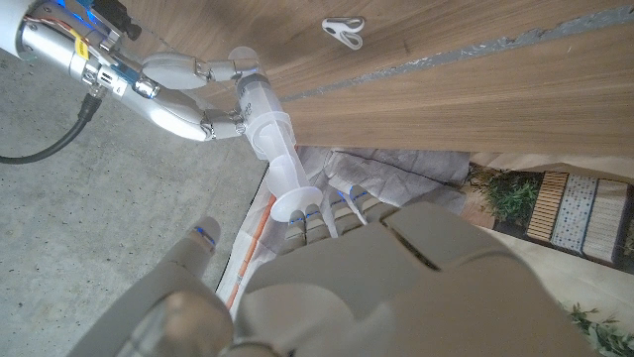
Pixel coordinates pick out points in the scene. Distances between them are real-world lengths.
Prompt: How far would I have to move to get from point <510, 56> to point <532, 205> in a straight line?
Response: 25.1 cm

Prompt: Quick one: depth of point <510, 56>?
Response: 27.2 cm

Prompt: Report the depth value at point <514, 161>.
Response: 43.0 cm

